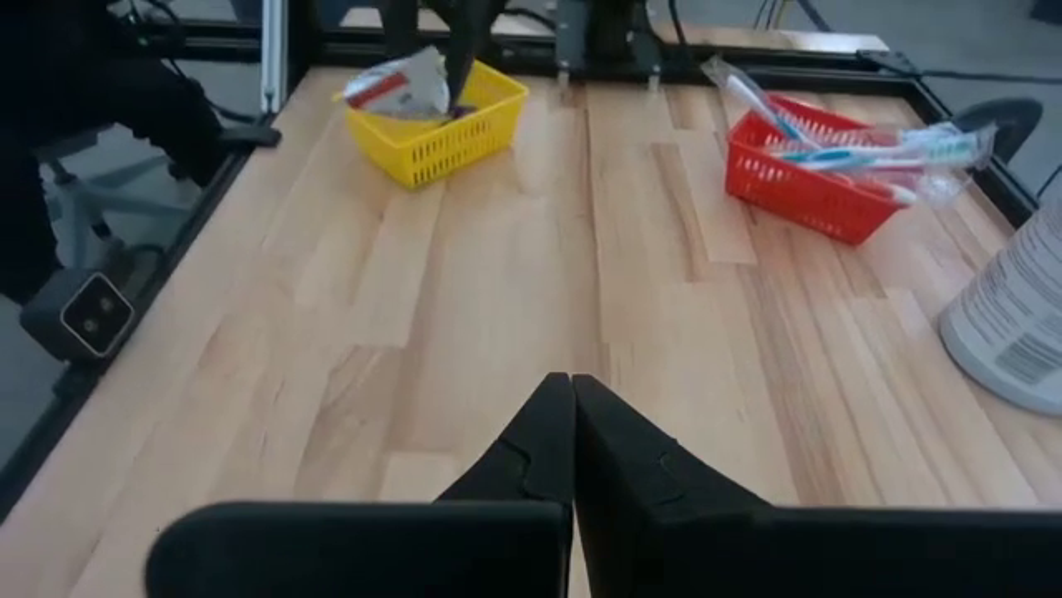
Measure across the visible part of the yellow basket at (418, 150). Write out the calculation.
Real size: about 15.8 cm
Edges: (365, 154), (526, 96)
Apparent size = sqrt((526 - 365)^2 + (154 - 96)^2) = 171 px
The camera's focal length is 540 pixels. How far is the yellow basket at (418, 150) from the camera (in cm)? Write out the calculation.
Distance from the camera = focal length * real size / apparent size = 540 * 15.8 / 171 = 49.9 cm
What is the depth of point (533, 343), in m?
0.382
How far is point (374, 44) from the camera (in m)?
0.657
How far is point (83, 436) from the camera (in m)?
0.324
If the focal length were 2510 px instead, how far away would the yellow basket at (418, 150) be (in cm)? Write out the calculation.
Distance from the camera = focal length * real size / apparent size = 2510 * 15.8 / 171 = 231.9 cm
